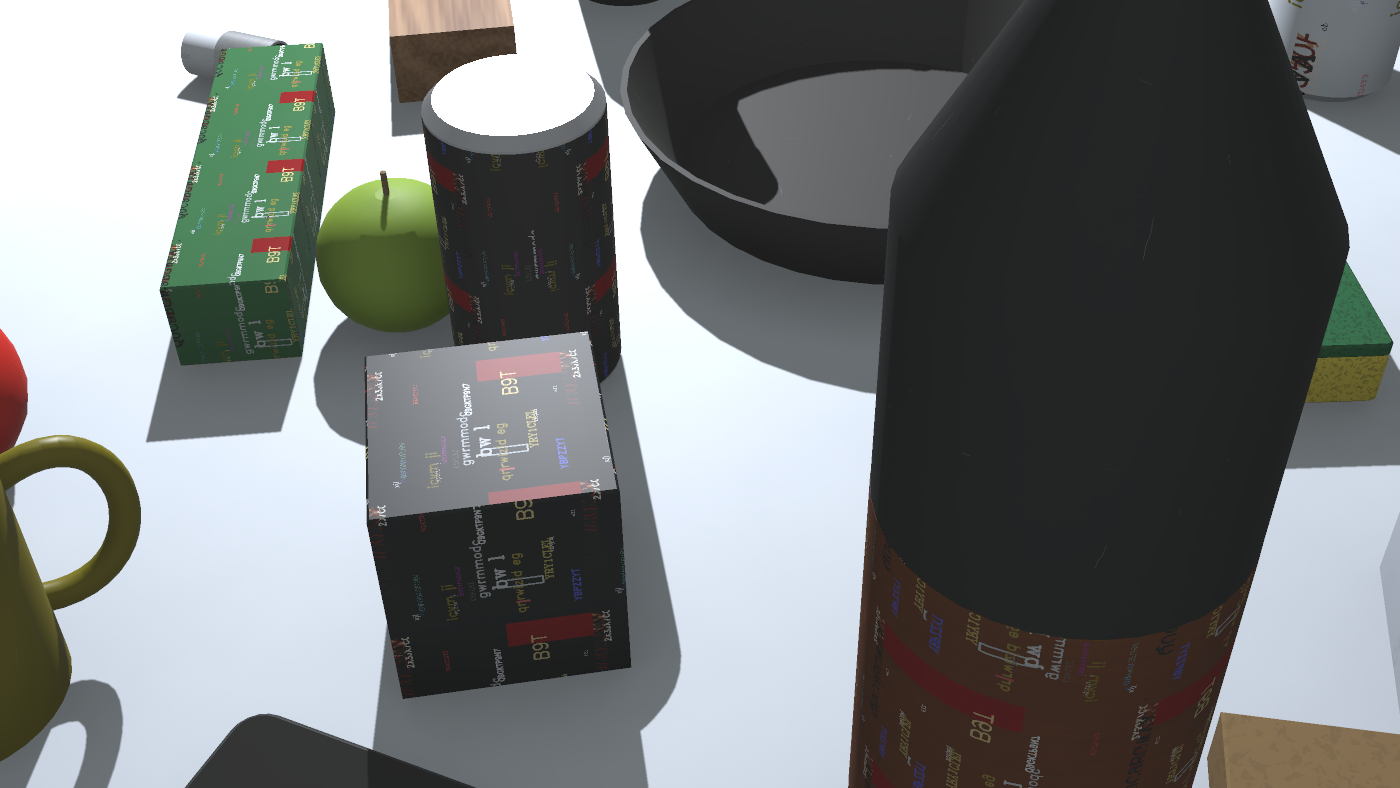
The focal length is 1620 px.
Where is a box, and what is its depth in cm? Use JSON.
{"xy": [495, 514], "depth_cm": 47.8}
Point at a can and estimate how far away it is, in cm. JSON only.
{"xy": [524, 202], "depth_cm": 56.9}
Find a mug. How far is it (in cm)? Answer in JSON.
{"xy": [34, 601], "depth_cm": 50.4}
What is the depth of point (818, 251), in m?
0.674
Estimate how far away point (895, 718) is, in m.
0.384
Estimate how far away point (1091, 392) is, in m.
0.295
